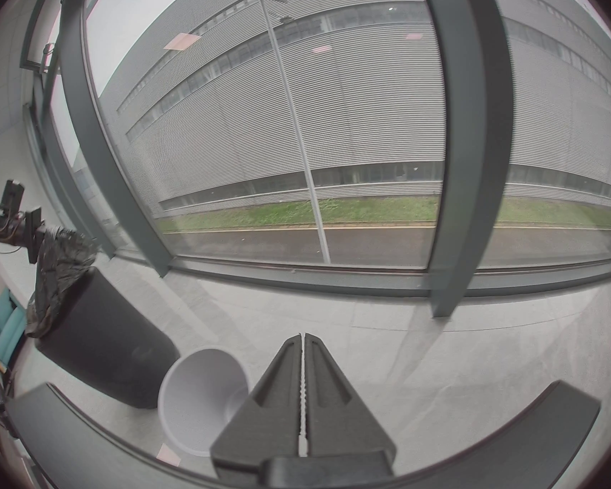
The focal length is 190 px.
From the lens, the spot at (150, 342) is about 0.444 m away.
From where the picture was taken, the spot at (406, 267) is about 0.622 m away.
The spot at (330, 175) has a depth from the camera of 0.502 m.
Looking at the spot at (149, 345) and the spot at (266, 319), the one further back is the spot at (266, 319).
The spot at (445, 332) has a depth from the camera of 0.459 m.
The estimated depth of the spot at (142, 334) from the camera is 0.426 m.
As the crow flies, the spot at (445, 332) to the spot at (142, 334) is 0.940 m.
